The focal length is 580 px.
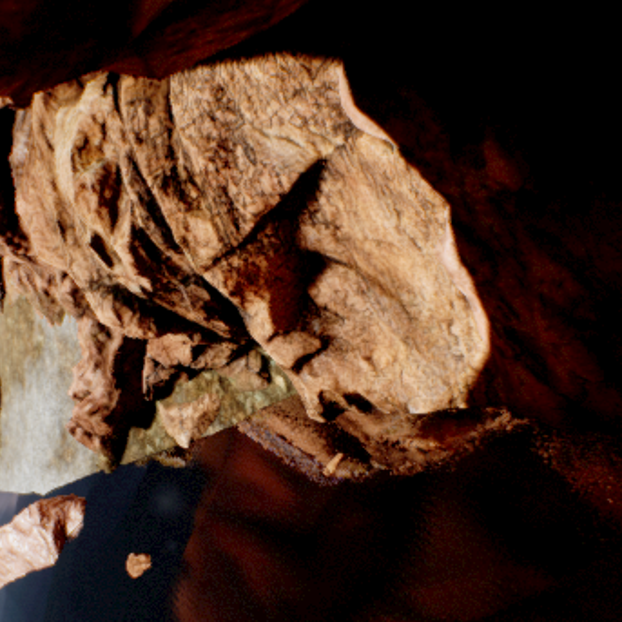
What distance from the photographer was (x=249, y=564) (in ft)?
21.4

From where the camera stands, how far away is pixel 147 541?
801 cm

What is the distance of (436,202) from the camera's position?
5.09 m

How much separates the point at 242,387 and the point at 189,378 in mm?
979

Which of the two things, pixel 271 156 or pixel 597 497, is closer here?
pixel 597 497

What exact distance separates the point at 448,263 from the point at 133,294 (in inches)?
140

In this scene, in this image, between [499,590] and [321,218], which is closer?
[499,590]

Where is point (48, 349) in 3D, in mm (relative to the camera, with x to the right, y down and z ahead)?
(-5485, 793, 11462)

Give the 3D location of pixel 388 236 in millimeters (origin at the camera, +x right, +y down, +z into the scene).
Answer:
(661, -624, 5496)

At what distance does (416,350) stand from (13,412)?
10.7 meters

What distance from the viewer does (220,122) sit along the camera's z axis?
551cm

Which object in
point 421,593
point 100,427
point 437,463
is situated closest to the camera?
point 421,593

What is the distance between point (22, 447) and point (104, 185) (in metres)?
8.77

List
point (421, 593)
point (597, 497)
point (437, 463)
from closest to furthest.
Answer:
point (597, 497), point (421, 593), point (437, 463)

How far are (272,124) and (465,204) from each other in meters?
1.81

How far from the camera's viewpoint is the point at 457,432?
5839 mm

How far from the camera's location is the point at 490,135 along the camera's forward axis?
168 inches

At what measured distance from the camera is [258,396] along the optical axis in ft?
26.6

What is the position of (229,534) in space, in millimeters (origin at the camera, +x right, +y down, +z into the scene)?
(-1035, 2857, 7030)

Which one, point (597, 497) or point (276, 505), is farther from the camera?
point (276, 505)

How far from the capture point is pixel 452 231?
5045 millimetres

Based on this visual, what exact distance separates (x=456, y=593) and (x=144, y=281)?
429 cm

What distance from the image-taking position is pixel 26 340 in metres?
12.4
